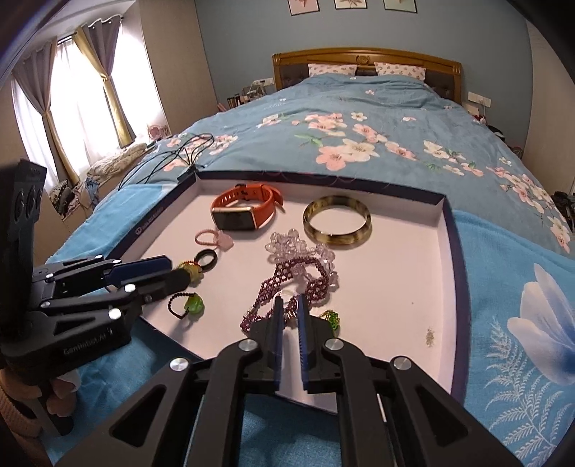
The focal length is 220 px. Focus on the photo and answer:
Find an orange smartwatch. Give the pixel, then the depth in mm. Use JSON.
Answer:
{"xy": [244, 210], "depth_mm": 189}

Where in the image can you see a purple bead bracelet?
[288, 291]

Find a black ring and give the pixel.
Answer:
(206, 259)

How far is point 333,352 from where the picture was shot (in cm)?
7.3

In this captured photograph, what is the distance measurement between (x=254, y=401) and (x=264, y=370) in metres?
0.060

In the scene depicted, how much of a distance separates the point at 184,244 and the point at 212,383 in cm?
17.9

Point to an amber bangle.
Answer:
[337, 225]

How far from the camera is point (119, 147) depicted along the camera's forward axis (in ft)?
5.559

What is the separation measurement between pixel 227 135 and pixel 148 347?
0.894 metres

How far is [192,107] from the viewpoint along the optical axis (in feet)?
6.606

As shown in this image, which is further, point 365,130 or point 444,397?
point 365,130

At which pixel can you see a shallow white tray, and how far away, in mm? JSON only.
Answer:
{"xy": [395, 287], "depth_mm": 143}

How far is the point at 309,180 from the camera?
21.4 centimetres

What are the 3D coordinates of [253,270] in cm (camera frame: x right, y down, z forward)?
(-2.8, 1.7, 17.4)

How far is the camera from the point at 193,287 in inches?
6.67

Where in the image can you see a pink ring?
[211,237]

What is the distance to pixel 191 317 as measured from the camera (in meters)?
0.150

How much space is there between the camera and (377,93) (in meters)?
1.133

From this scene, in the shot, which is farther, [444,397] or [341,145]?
[341,145]

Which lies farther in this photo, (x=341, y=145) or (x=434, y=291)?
(x=341, y=145)

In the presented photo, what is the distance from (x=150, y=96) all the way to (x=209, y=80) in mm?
811

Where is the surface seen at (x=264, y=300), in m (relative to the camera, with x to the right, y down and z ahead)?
(-0.017, 0.036, 0.152)

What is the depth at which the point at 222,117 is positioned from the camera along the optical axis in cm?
102.7
